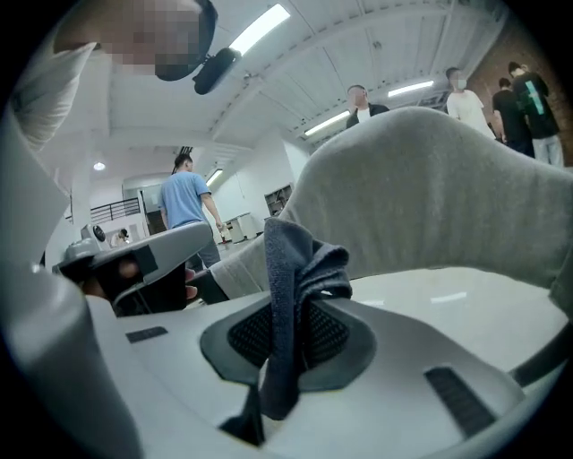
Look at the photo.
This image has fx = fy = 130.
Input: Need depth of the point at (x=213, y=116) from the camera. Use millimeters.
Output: Looks like 1915 mm.
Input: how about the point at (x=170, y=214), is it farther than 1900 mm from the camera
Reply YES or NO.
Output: NO
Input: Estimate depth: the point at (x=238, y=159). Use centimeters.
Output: 377.3 cm.
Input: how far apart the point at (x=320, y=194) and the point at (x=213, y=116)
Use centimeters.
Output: Close to 301.3 cm.
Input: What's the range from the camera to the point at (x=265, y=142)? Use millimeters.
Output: I'd estimate 3155 mm.
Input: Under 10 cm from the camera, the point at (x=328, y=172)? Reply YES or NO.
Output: NO
